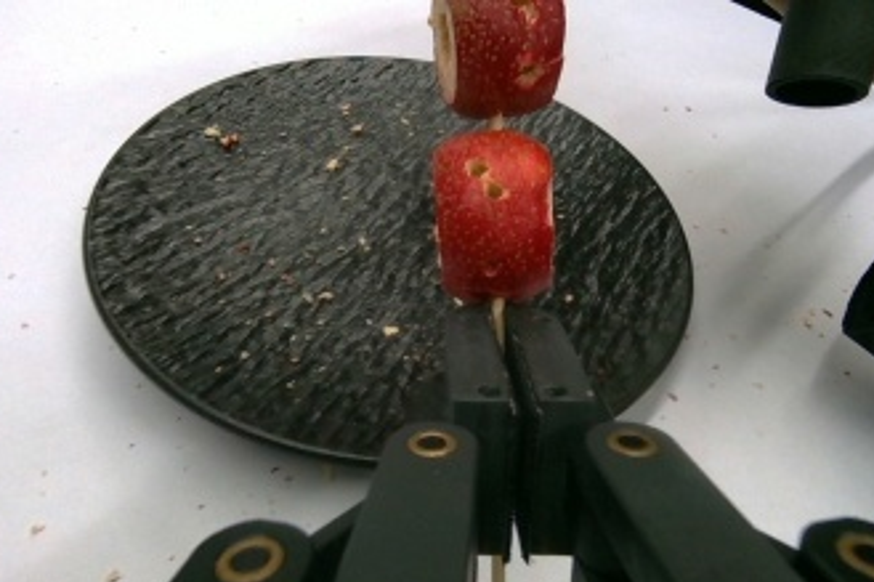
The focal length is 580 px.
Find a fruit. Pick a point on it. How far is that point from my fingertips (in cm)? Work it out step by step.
Where the fingertips would meet: at (488, 357), depth ≈ 11.4 cm
Fruit: at (495, 229), depth ≈ 8.8 cm
Ahead = object depth − fingertip depth = 8.8 − 11.4 = -2.6 cm
Right of the fingertips ≈ -0.1 cm
Down from the fingertips ≈ -2.1 cm
Total distance = √(ahead² + right² + down²) = √((-2.6)² + (-0.1)² + (-2.1)²) = 3.3 cm
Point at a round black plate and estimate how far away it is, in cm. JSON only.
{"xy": [272, 301], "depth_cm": 18.3}
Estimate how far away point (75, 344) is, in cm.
17.8
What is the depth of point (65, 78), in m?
0.27
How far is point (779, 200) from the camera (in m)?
0.28
